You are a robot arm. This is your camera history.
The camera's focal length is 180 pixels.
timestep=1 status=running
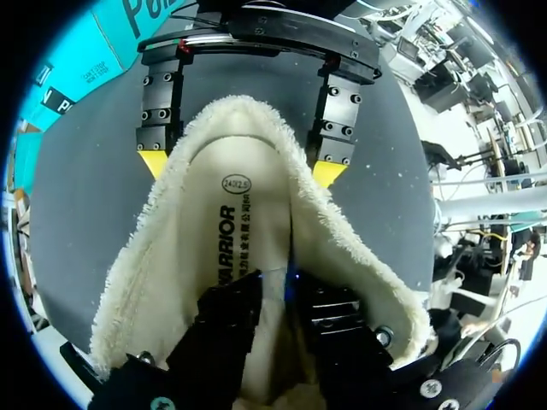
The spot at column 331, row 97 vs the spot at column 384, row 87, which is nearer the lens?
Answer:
The closer one is the spot at column 331, row 97.
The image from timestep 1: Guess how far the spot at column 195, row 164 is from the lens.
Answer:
3.8 inches from the camera.
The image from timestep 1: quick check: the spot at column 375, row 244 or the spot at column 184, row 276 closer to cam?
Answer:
That would be the spot at column 184, row 276.
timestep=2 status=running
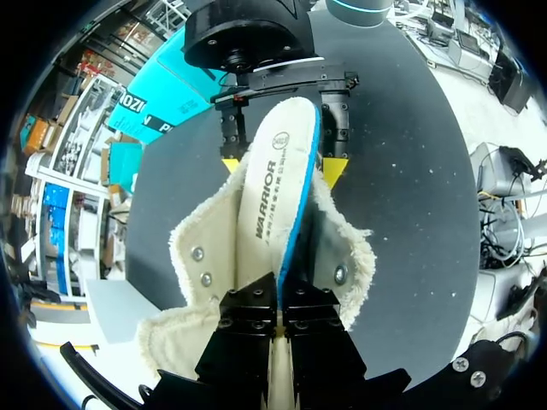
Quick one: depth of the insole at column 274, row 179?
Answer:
Its depth is about 4.7 inches.
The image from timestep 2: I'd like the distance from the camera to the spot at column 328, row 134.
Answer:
It's roughly 4.9 inches from the lens.
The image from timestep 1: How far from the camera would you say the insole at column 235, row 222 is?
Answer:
It's 4.1 inches away.
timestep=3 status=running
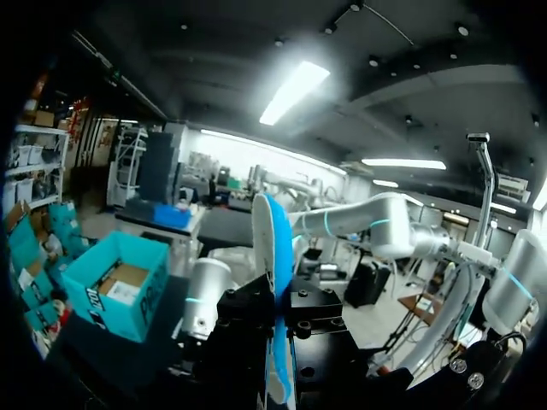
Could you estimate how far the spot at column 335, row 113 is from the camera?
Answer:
I'd say 107.3 inches.
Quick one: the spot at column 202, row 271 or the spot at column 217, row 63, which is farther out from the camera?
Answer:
I think the spot at column 217, row 63.
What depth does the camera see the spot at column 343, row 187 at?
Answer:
About 216.0 inches from the camera.
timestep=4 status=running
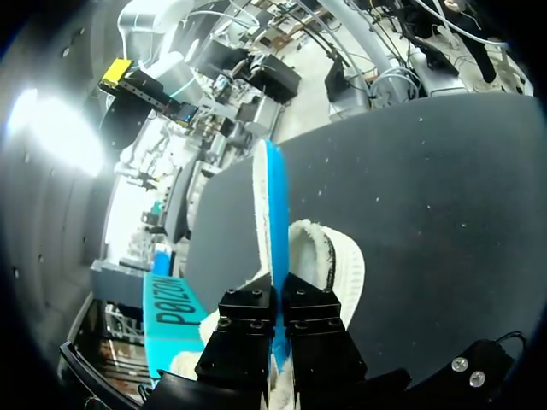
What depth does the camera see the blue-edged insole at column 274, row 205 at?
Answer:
Looks like 3.8 inches.
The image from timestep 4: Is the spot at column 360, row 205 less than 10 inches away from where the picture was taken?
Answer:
Yes.
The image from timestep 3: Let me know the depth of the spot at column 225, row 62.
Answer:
The camera is 82.2 inches from the spot at column 225, row 62.
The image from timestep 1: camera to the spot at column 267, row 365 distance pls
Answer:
It's 3.4 inches away.
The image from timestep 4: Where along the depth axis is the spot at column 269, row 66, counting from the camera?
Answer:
About 61.1 inches.
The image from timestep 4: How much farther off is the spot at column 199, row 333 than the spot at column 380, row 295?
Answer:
The gap is 5.3 inches.
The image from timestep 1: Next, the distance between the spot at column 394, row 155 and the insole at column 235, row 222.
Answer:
They're about 6.9 inches apart.
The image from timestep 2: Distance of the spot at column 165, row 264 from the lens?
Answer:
Somewhere near 10.0 inches.
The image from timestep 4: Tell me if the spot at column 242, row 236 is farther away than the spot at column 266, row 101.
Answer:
No.
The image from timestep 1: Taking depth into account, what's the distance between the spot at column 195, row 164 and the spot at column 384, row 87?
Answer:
Around 9.9 inches.
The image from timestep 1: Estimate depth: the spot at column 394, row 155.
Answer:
The depth is 6.3 inches.
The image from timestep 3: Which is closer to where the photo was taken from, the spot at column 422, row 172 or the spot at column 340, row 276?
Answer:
The spot at column 340, row 276 is closer.
